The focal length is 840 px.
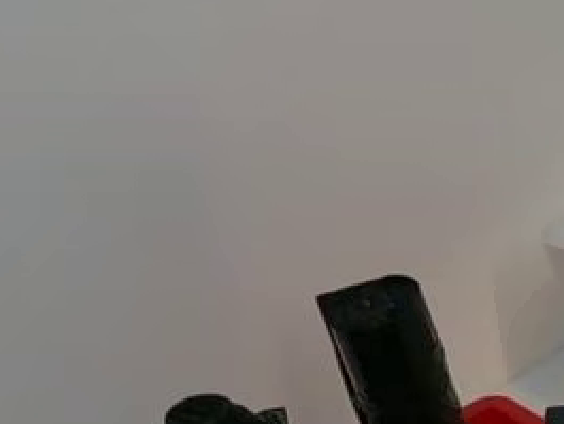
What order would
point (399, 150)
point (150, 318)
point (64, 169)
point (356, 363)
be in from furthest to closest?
point (399, 150) → point (150, 318) → point (64, 169) → point (356, 363)

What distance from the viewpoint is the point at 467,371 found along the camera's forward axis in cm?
55.8

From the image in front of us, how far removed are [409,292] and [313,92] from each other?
152mm

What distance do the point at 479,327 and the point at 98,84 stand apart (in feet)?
0.96

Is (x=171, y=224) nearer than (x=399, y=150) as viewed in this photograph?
Yes

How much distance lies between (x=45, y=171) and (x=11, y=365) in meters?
0.10

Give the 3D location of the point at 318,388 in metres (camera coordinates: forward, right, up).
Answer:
(0.514, 0.023, -0.107)

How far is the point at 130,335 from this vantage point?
1.519ft

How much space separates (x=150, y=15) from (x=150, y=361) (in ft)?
0.61

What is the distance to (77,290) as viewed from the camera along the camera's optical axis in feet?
1.47

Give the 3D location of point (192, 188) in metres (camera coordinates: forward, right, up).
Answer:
(0.462, -0.048, 0.013)

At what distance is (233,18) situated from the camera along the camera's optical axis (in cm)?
45.3

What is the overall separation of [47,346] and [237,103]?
0.531 ft

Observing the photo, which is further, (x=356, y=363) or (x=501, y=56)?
(x=501, y=56)

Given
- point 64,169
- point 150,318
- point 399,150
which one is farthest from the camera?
point 399,150

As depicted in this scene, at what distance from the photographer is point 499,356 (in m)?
0.57

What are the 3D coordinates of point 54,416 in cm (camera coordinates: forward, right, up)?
(45.5, -11.9, -10.7)

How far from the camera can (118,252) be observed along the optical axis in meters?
0.45

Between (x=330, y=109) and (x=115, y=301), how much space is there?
16.0 cm

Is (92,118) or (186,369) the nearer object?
(92,118)

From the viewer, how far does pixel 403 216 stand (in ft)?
1.69

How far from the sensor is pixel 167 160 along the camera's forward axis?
0.45 meters

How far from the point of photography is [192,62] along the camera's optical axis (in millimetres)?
450
